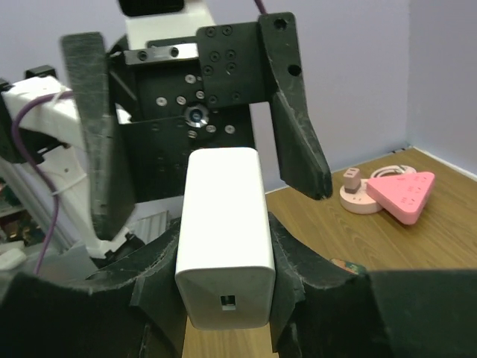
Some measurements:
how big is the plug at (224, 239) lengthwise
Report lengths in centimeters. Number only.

7.2

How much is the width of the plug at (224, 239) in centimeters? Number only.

3.0

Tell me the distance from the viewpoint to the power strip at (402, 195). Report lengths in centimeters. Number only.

57.8

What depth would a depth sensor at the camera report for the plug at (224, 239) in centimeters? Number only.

9.6

